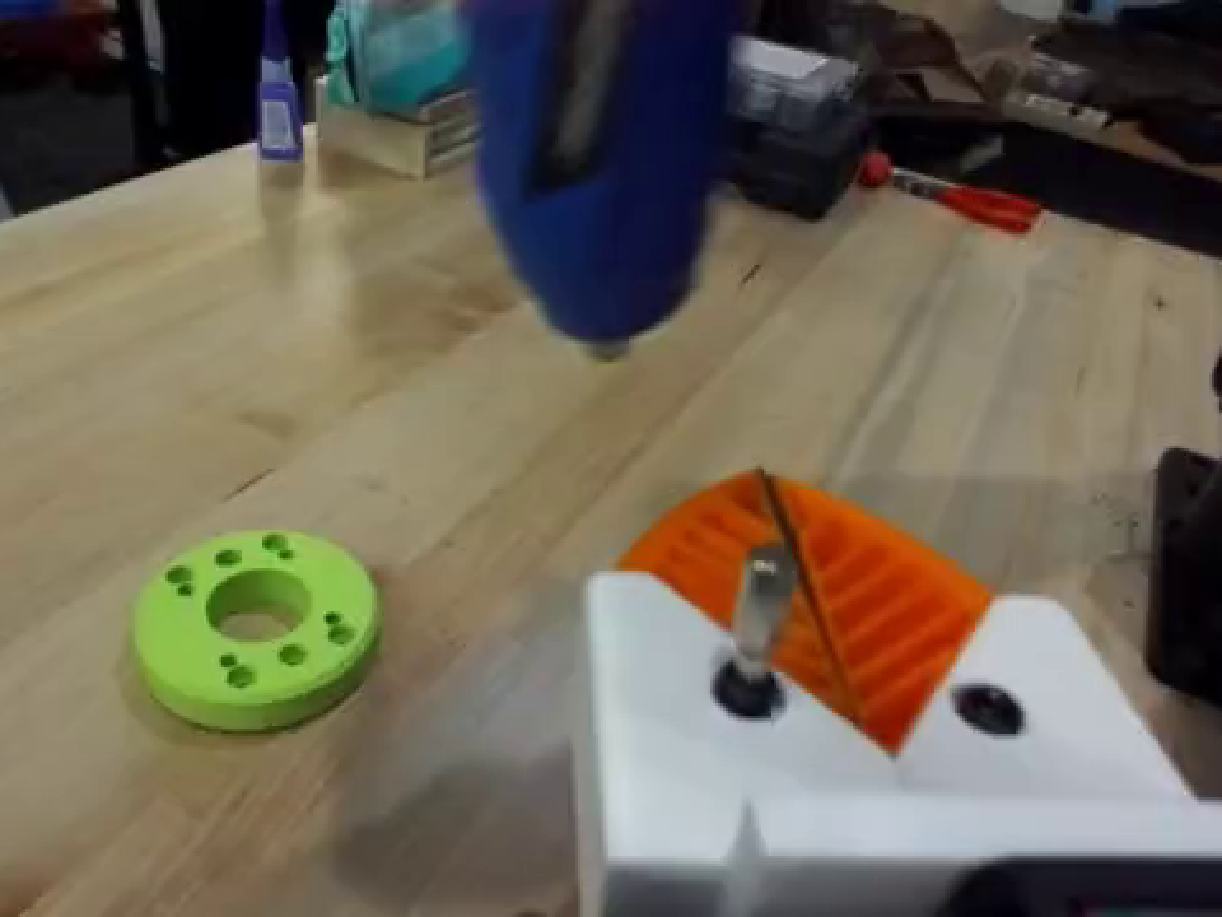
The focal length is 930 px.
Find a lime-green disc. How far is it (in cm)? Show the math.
Location: (245, 686)
Edge pixels: (133, 631), (378, 631)
Apparent size = 378 - 133 = 245 px
True size ≈ 8.7 cm
Distance = focal length × true size / apparent size = 930 × 8.7 / 245 = 33.0 cm
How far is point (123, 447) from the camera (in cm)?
44.7
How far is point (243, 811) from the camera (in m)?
0.305
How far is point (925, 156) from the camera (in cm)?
95.6
